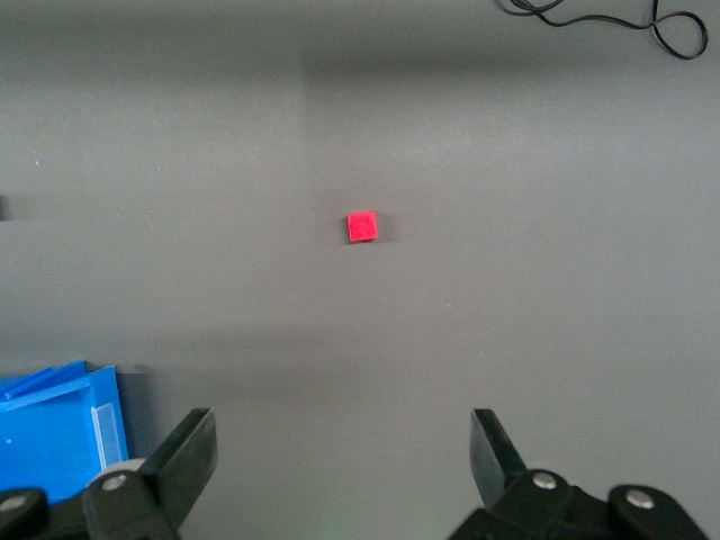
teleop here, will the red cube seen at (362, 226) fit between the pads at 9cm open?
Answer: yes
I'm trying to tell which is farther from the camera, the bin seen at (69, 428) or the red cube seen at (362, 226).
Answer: the bin
